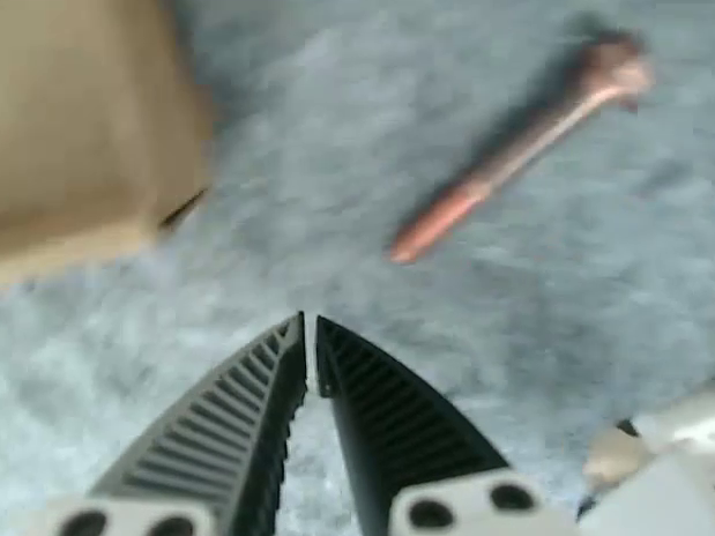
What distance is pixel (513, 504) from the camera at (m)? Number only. 0.07
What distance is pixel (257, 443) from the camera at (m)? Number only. 0.09
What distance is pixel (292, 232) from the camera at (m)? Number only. 0.15
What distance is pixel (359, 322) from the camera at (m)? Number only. 0.16
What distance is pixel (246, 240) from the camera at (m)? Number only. 0.15
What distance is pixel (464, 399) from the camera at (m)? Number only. 0.18
